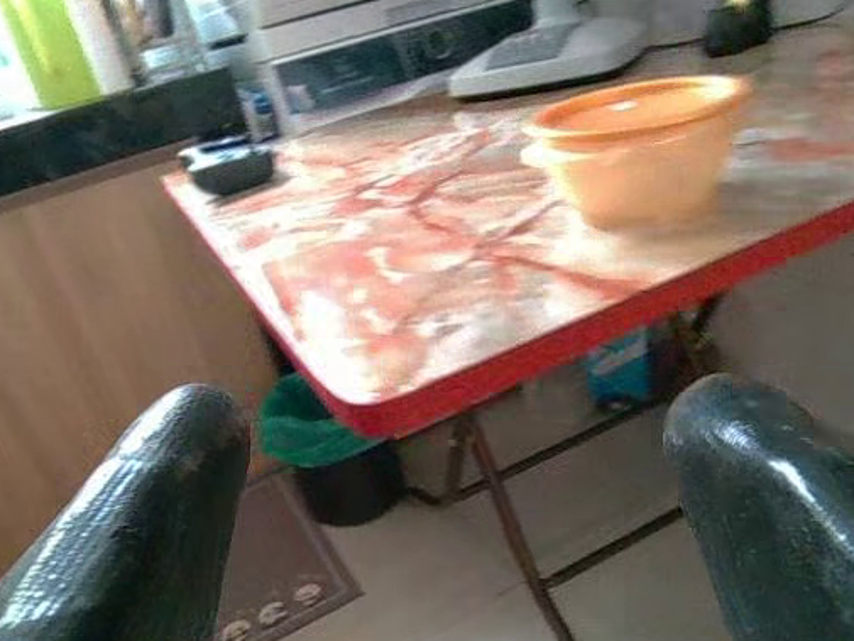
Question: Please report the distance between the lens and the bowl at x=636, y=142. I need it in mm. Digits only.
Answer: 352

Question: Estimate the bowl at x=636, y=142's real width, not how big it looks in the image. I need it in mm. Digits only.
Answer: 111

